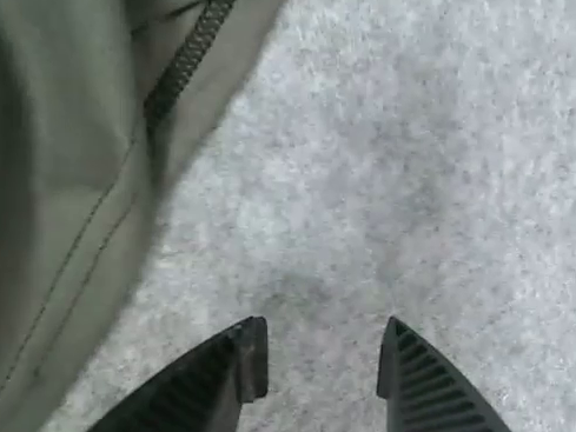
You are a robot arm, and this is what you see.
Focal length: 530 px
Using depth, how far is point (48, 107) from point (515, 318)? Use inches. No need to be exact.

Approximately 7 in.

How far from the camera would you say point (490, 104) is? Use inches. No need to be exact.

Estimated at 7 in.

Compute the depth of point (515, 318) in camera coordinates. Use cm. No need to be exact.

Looks like 21 cm.

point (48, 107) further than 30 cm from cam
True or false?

False.

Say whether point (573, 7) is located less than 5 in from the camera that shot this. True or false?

False.

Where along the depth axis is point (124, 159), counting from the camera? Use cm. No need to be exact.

It's about 14 cm away.

